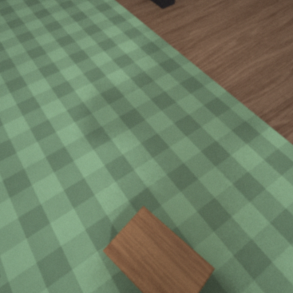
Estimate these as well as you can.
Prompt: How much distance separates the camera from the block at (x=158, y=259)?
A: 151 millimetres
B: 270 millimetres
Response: A

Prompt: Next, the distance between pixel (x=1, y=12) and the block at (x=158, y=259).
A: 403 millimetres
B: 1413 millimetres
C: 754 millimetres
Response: A

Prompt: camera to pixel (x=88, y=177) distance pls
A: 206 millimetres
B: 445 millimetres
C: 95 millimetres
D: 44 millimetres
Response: A

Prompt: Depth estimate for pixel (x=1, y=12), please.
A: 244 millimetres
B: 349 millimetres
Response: B

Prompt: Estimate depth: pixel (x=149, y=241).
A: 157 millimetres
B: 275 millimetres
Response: A

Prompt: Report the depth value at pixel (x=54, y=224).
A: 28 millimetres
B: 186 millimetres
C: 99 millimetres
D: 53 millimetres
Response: B

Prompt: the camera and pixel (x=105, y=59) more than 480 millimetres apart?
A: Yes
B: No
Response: B

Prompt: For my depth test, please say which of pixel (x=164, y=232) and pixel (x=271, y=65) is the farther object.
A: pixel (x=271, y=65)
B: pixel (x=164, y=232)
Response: A

